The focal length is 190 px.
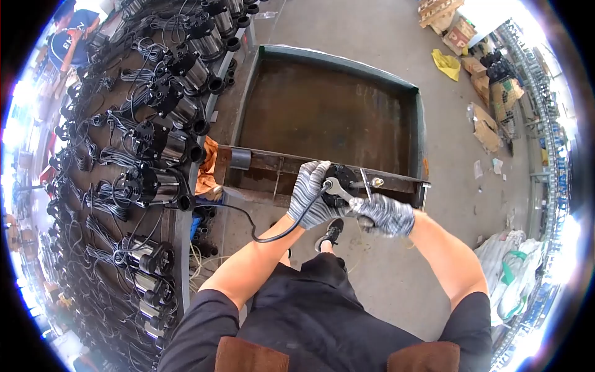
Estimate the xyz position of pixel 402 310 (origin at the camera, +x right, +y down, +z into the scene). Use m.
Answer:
(1.065, 1.230, 1.306)

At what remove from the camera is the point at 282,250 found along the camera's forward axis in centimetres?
39.1

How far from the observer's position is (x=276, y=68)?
72.3 cm

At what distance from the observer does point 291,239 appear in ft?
1.311

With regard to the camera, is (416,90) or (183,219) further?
(416,90)

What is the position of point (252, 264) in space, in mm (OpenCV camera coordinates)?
(-80, 161, 345)

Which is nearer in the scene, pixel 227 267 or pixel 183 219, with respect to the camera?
pixel 227 267

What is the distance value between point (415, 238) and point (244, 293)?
352mm

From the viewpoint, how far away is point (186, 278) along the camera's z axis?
21.82 inches

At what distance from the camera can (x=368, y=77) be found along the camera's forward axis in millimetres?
701

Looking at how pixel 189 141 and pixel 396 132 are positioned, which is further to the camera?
pixel 396 132

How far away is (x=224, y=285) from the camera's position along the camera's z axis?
0.306 meters

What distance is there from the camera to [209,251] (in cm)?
127.4

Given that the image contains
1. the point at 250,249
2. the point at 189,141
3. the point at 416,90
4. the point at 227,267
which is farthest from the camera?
the point at 416,90

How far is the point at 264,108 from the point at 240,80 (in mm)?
190

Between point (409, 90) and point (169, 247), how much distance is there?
112.5 cm

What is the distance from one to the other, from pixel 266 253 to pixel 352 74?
0.772 metres

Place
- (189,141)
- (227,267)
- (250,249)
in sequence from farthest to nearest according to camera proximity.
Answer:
1. (189,141)
2. (250,249)
3. (227,267)

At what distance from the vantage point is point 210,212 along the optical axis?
4.231ft

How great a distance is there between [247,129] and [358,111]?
1.554 feet

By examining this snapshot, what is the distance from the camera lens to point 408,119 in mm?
696

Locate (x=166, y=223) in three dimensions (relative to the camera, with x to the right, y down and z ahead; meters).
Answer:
(-0.437, 0.141, 0.546)

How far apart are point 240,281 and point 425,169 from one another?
720 mm
